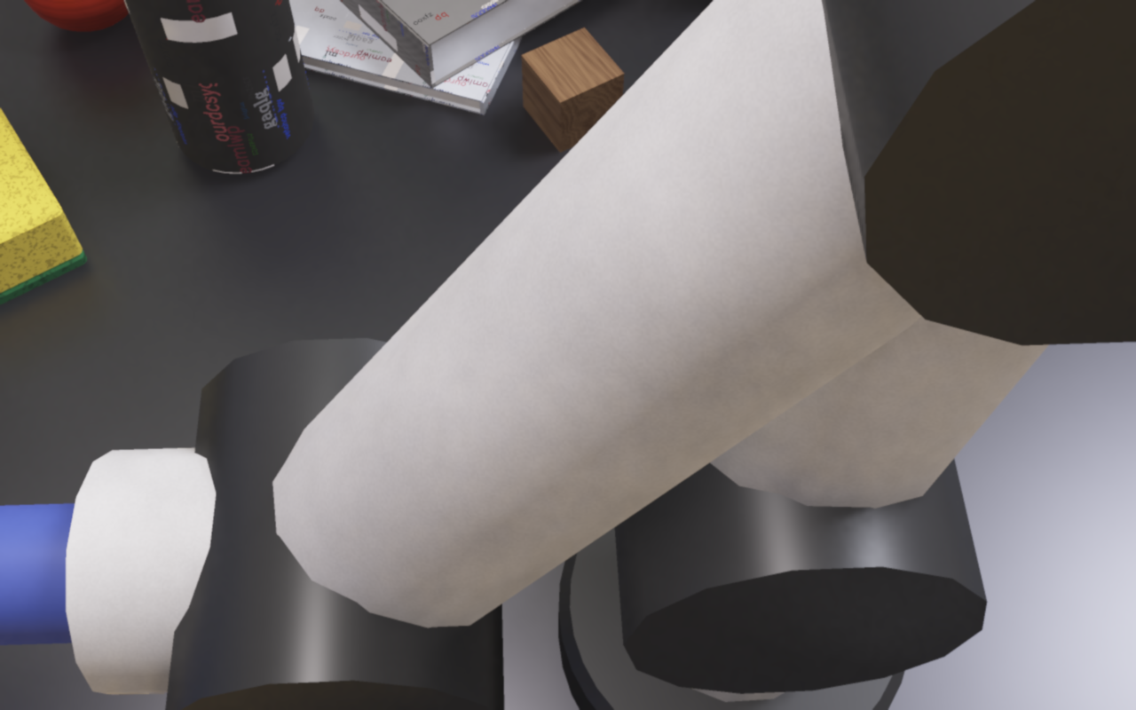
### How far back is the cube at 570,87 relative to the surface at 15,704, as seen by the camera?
roughly 11.5 cm

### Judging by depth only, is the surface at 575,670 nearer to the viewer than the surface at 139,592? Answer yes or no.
no

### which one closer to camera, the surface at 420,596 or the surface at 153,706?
the surface at 420,596

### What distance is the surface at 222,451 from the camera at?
roughly 37.6 cm

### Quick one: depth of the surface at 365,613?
roughly 34.1 cm

